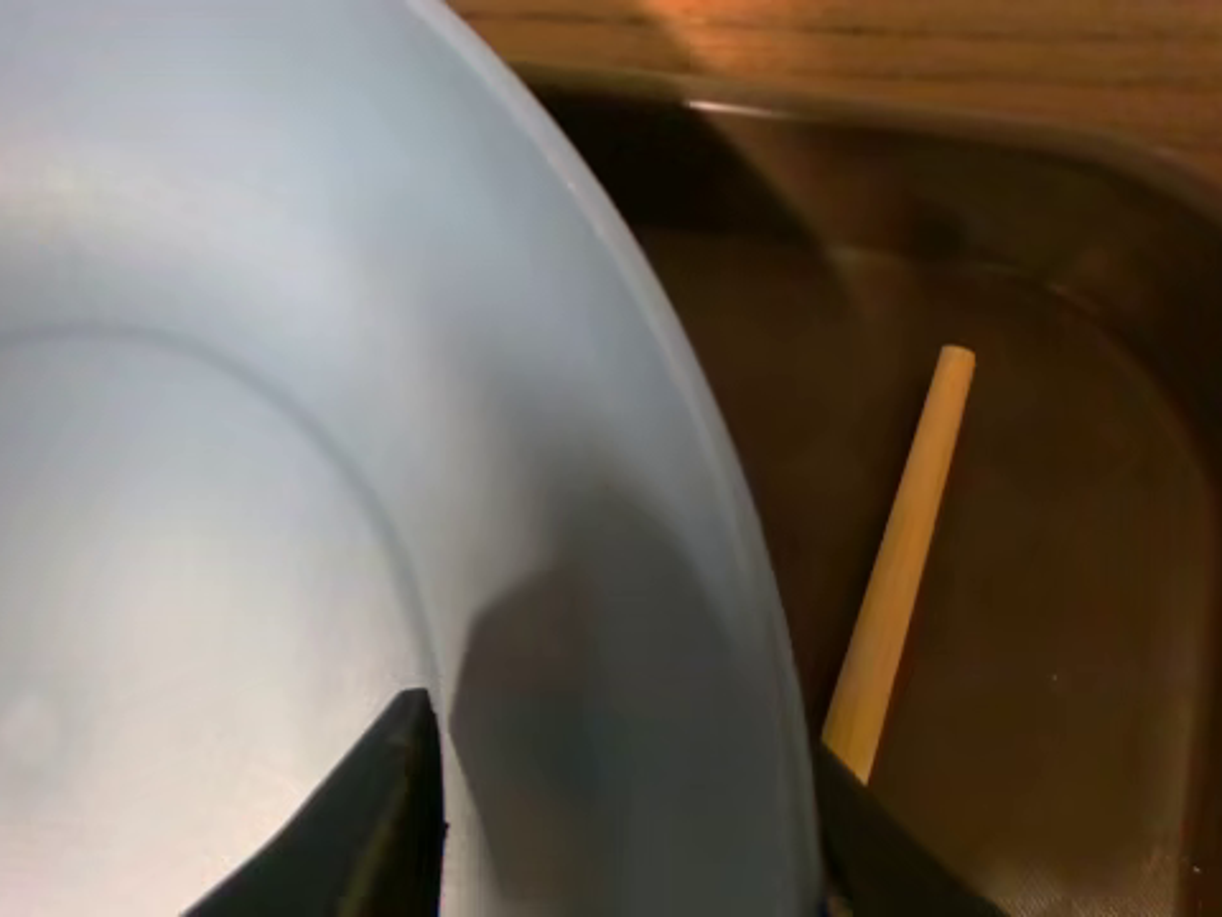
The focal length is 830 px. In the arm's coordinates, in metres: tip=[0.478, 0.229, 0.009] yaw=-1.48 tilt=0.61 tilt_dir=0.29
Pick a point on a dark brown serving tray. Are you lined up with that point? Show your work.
Dark brown serving tray: pixel (1154, 762)
Where the gripper would land if lowered vertically: (599, 758)
Offset right in the image ≈ 0.065 m
Offset up in the image ≈ -0.001 m
Image right, in the arm's axes = (cos(yaw), sin(yaw)) = (cos(-1.48), sin(-1.48)) = (0.091, -0.996)
Image up, in the arm's axes = (-sin(yaw), cos(yaw)) = (0.996, 0.091)
Move = offset right · image right + offset up · image up = 0.065 · (0.091, -0.996) + (-0.001) · (0.996, 0.091) = (0.005, -0.065) m
New position = tip + move = (0.478, 0.229) + (0.005, -0.065) = (0.483, 0.164) m
Distance to move = √(0.005² + (-0.065)²) = 0.065 m
Lined up (within 0.02 m)? 0.065 ≥ 0.02, so no
